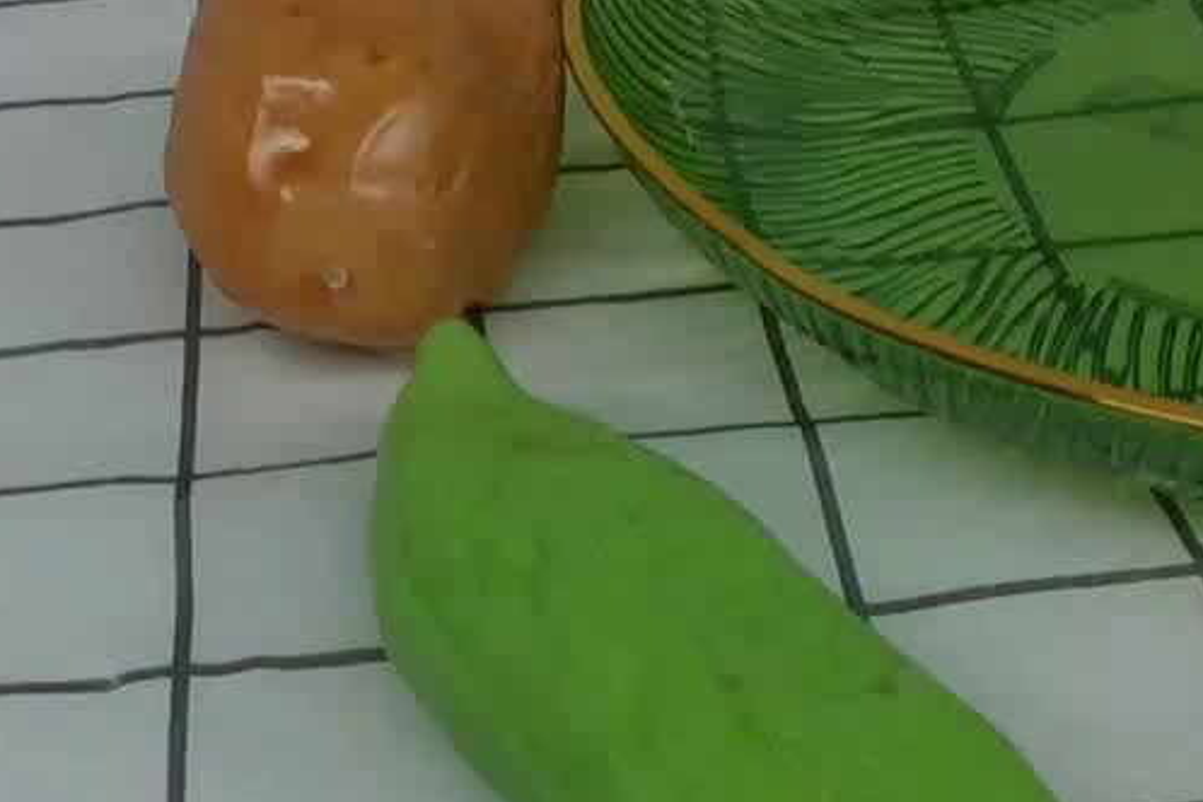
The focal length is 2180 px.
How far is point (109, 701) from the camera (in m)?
0.30
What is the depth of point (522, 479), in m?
0.27
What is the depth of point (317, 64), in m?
0.32
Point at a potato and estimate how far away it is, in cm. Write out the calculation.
Position in the image: (365, 105)
Edges: (176, 85), (562, 133)
Span in pixels = √((562 - 176)² + (133 - 85)²) = 389 px
True span ≈ 6.1 cm
Depth = focal length × true span / span in pixels = 2180 × 6.1 / 389 = 34.2 cm
